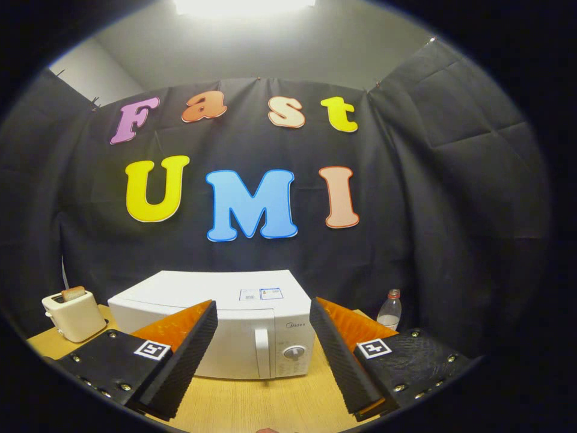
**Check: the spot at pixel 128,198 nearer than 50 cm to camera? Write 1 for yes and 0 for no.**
0

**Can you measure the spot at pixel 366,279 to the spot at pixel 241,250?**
529 mm

